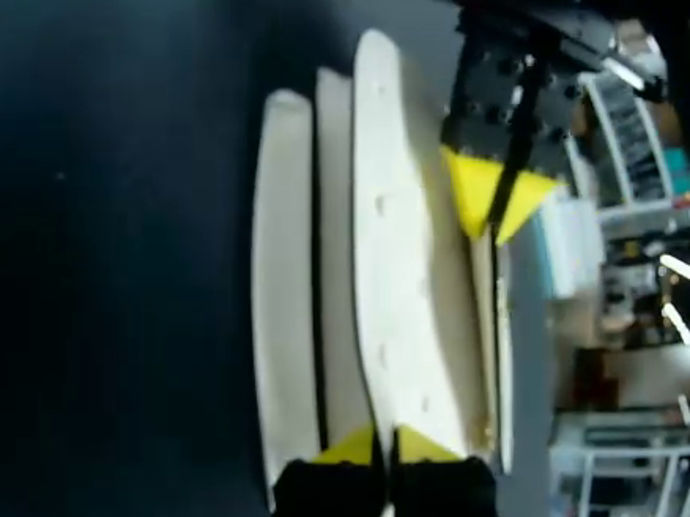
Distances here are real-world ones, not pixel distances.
The estimated distance from pixel (158,265) to pixel (512,382) is 33.2 cm.
The scene depth at pixel (155,229) is 10.8 cm.
Seen from the camera, pixel (304,342) lies at a depth of 13.8 cm.
